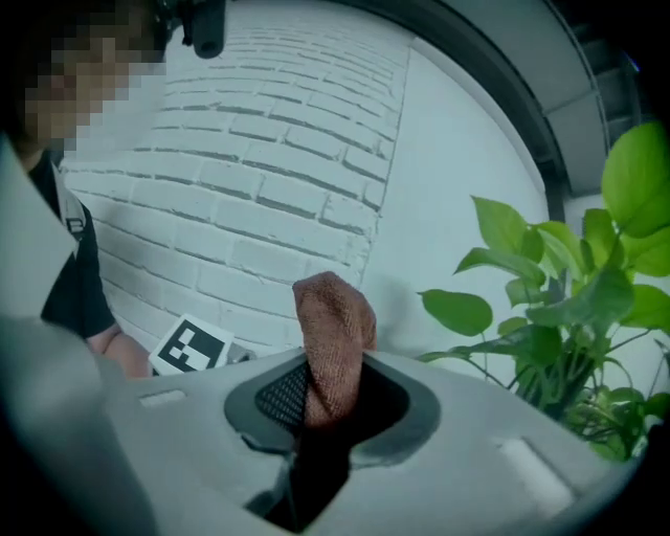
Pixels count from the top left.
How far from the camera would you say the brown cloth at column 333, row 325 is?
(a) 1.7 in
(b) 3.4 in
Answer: (b) 3.4 in
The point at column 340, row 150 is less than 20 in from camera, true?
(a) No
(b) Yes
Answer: (b) Yes
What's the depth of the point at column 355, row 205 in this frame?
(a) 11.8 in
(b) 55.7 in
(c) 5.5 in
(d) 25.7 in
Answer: (a) 11.8 in
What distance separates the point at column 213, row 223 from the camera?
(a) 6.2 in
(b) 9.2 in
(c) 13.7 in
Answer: (b) 9.2 in
